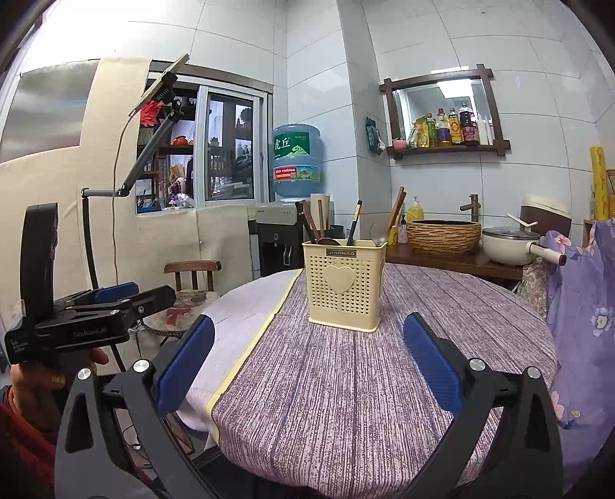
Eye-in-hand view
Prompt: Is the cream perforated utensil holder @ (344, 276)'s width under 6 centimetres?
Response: no

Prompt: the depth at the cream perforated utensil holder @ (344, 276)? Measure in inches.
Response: around 15.2 inches

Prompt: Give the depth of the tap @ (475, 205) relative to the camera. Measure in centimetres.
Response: around 97.6 centimetres

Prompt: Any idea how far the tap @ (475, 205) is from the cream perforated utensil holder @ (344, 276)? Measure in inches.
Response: around 40.3 inches

